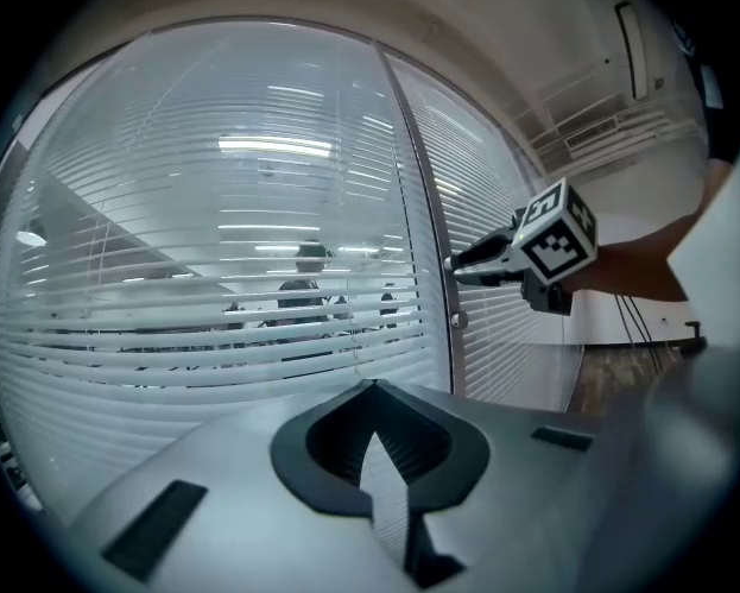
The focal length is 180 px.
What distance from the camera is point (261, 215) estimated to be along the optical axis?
19.6 cm

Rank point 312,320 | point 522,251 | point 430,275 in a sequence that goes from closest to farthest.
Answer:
point 522,251 < point 312,320 < point 430,275

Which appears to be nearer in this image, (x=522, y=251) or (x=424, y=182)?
(x=522, y=251)

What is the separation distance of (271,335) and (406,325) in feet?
0.602

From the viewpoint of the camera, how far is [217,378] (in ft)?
0.498

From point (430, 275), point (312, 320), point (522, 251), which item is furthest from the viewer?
point (430, 275)

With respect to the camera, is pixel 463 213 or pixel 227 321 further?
pixel 463 213

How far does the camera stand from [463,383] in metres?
0.278

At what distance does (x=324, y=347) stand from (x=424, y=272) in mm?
194

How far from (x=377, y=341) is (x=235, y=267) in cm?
20.0

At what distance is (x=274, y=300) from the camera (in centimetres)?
19.6

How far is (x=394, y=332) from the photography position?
0.253 metres

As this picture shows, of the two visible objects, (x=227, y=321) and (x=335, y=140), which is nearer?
(x=227, y=321)

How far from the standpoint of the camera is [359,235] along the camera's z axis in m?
0.252

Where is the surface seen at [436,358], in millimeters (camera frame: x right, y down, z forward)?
(109, 101, 274)

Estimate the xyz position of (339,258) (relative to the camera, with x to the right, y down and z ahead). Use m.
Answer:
(-0.042, -0.051, 0.236)

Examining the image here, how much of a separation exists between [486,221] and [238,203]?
0.522 metres

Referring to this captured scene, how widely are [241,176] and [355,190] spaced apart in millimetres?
166

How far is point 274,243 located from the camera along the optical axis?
0.203 metres

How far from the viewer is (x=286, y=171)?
21.3 cm

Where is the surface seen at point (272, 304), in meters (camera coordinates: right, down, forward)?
(-0.114, 0.010, 0.194)

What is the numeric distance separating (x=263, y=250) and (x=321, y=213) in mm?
92

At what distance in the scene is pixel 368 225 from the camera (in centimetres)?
26.0
